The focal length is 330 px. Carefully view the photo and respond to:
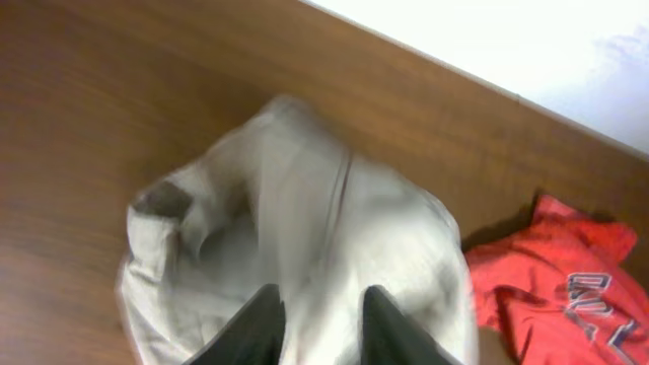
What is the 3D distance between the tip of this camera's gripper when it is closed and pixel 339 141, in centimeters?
35.7

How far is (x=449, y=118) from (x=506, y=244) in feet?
0.628

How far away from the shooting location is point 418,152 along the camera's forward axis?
0.459 meters

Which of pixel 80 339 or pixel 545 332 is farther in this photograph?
pixel 545 332

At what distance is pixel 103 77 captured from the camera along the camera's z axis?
39.9 cm

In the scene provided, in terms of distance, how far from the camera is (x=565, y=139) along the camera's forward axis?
513mm

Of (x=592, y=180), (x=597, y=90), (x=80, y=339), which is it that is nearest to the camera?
(x=80, y=339)

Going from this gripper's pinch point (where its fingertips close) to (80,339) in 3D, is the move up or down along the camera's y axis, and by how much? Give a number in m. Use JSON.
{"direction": "down", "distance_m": 0.131}

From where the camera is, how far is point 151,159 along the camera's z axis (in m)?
0.390

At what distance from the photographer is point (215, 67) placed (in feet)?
1.404

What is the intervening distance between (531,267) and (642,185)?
0.291 m

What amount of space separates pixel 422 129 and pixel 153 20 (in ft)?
1.275

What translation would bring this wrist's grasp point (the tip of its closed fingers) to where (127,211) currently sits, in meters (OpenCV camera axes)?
(-0.222, -0.001, 0.279)

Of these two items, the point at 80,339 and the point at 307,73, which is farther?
the point at 307,73

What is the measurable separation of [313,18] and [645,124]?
0.500 m

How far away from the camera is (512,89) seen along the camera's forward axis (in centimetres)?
49.6

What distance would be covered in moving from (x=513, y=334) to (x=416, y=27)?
1.366 feet

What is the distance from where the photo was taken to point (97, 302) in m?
0.351

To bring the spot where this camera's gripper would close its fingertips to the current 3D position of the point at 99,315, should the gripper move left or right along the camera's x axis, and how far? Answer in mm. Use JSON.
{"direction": "left", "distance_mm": 238}

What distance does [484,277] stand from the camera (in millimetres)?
412

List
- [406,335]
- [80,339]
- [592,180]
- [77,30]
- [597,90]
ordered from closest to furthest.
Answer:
[406,335] → [80,339] → [77,30] → [597,90] → [592,180]

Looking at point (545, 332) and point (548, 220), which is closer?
point (545, 332)

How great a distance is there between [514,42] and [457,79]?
0.094 m

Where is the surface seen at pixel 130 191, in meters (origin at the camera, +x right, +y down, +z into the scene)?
(-0.222, 0.011, 0.379)

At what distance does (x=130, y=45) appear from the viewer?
1.352 ft

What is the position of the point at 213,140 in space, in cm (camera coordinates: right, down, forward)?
(-13.4, -5.1, 40.9)

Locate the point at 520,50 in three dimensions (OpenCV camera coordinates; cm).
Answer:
(25.8, -17.0, 42.2)
